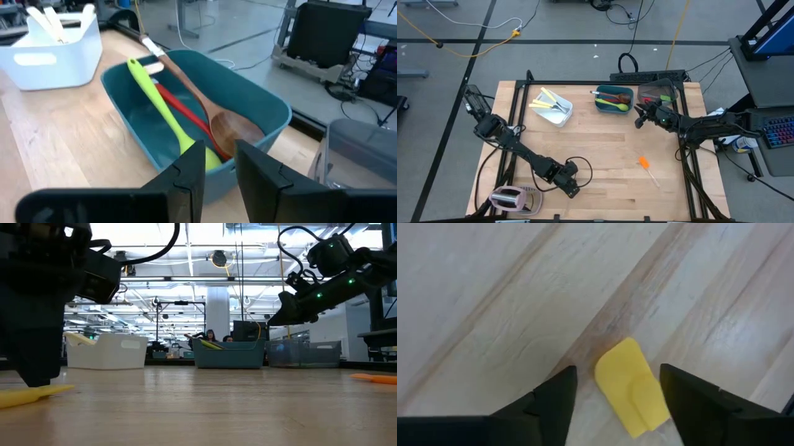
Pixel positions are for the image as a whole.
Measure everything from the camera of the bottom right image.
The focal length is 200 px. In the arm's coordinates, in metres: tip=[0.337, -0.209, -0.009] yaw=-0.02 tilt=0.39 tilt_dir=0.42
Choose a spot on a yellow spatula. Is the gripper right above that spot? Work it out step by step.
Yellow spatula: at (631, 389)
Spot straight below the gripper: (616, 371)
Offset right in the image ≈ 0.005 m
Offset up in the image ≈ -0.008 m
Image right, in the arm's axes = (cos(yaw), sin(yaw)) = (cos(-0.02), sin(-0.02)) = (1.000, -0.020)
Image up, in the arm's axes = (-sin(yaw), cos(yaw)) = (0.020, 1.000)
Move = offset right × image right + offset up × image up = 0.005 × (1.000, -0.020) + (-0.008) × (0.020, 1.000) = (0.005, -0.008) m
New position = tip + move = (0.337, -0.209) + (0.005, -0.008) = (0.342, -0.217) m
Distance to move = √(0.005² + (-0.008)²) = 0.009 m
Lined up (within 0.02 m)? 0.009 < 0.02, so yes
